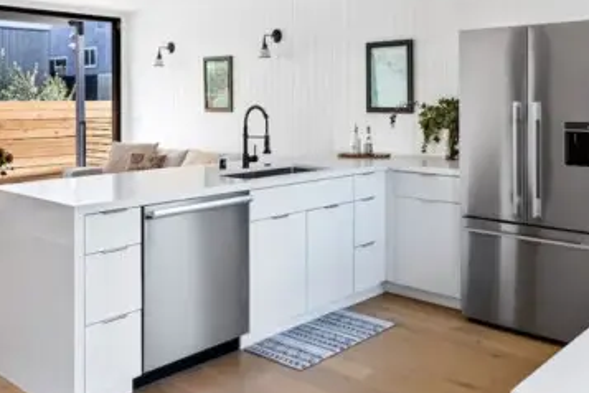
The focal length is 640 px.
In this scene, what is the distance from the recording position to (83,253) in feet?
9.45

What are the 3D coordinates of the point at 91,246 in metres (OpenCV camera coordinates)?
(-0.84, 0.20, 2.91)

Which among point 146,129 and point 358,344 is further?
point 146,129

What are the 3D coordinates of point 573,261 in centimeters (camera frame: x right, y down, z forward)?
(149, 35, 335)

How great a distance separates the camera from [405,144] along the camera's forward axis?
16.2 ft

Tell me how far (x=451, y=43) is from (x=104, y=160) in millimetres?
4898

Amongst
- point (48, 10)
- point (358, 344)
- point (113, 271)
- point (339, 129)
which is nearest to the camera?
point (113, 271)

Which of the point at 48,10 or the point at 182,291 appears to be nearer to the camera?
the point at 182,291

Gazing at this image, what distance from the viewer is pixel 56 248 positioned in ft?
9.70

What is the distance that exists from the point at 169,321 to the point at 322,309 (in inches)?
44.7

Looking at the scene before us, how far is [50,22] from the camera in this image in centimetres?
719

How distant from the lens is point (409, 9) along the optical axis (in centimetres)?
477

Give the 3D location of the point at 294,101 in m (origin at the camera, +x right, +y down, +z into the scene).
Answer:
(0.01, -0.87, 5.86)

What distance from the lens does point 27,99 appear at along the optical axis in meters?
8.27

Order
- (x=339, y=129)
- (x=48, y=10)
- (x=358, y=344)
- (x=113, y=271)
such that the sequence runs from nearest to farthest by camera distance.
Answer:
1. (x=113, y=271)
2. (x=358, y=344)
3. (x=339, y=129)
4. (x=48, y=10)

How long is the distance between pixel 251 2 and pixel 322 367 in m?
3.92

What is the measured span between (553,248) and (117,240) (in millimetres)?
2212

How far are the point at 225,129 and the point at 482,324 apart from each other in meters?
3.64

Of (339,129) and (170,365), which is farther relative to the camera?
(339,129)

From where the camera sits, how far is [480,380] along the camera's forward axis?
3.14 metres

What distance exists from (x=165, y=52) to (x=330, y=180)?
391 centimetres

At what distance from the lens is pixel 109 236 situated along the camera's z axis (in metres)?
2.96

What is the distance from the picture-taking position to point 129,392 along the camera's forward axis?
3.20m
